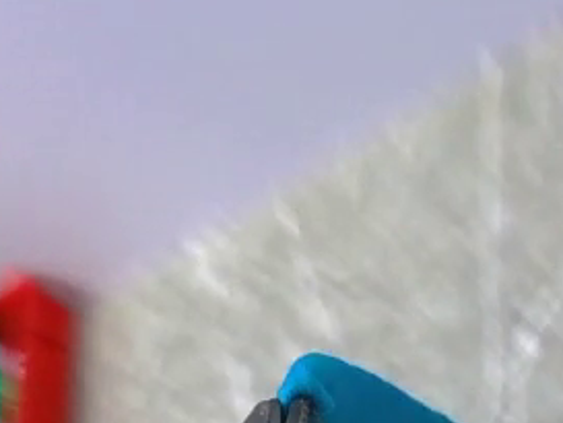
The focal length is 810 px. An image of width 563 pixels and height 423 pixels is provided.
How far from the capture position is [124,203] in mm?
841

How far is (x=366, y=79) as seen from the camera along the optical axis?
0.738m

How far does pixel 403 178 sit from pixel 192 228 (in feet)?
0.836

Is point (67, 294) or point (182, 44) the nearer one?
point (182, 44)

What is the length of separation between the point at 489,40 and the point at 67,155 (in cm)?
40.0

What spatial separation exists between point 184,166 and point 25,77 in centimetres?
16.9

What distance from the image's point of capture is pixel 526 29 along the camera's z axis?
707mm

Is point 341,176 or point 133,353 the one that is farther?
point 133,353

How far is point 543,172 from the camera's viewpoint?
0.641 m

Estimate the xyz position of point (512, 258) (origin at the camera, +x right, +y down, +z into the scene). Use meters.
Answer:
(0.180, 0.037, 0.622)

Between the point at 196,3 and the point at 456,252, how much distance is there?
0.940 ft

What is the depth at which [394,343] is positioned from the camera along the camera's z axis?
656 millimetres

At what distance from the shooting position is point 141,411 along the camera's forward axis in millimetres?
818

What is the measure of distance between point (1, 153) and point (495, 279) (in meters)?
0.467

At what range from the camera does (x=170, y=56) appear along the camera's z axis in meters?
0.704

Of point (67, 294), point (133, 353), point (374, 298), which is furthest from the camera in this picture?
point (67, 294)

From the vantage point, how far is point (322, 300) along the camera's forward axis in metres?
0.729

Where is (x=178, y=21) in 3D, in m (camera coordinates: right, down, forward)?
(-0.082, -0.150, 0.679)

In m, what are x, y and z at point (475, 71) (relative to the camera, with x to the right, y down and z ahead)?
(0.173, -0.123, 0.736)

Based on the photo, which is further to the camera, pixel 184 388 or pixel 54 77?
pixel 184 388

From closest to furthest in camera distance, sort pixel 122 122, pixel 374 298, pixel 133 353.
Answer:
pixel 374 298
pixel 122 122
pixel 133 353

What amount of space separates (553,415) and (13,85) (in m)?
0.515

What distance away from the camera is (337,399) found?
0.475 ft
